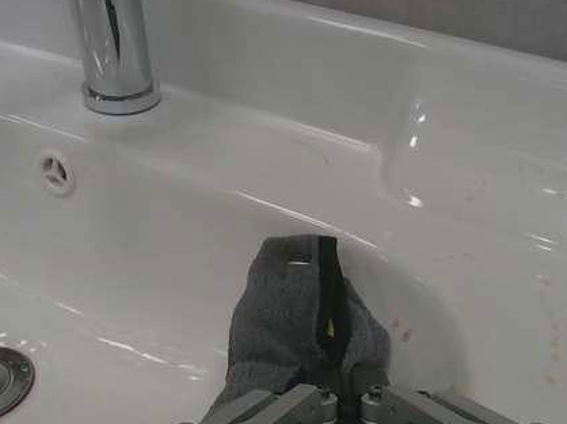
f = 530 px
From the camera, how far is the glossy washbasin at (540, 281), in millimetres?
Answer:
235
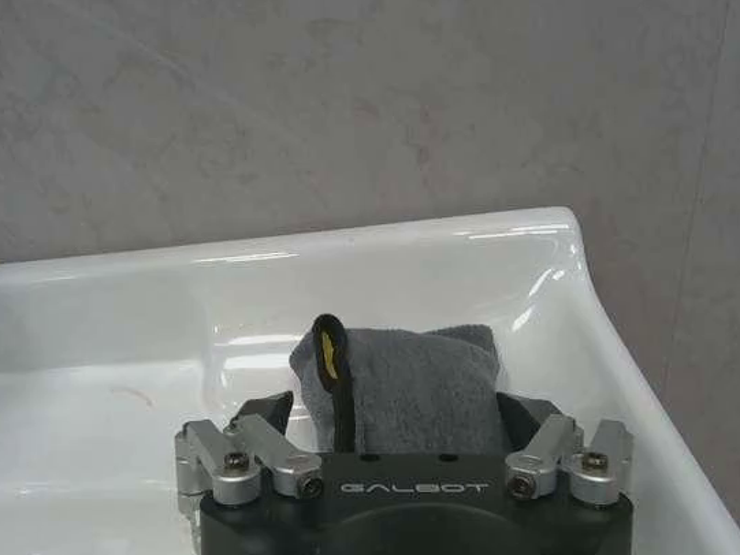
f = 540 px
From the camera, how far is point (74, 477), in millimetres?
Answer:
271
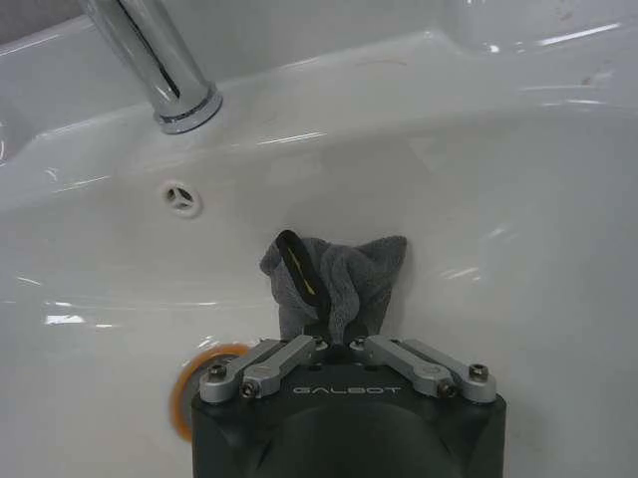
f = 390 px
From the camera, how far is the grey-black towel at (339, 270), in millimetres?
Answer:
207
